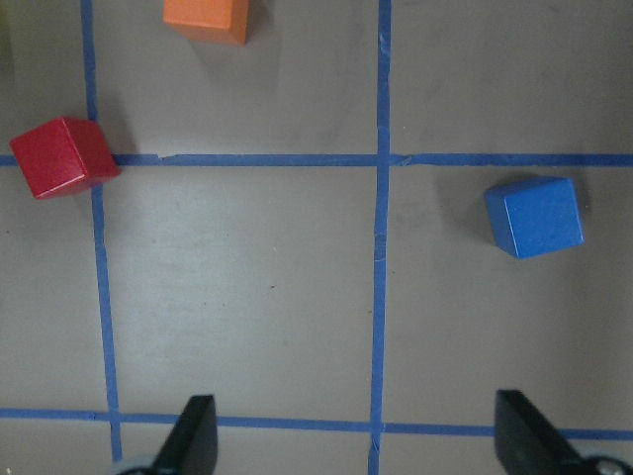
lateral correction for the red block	left
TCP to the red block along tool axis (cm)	20
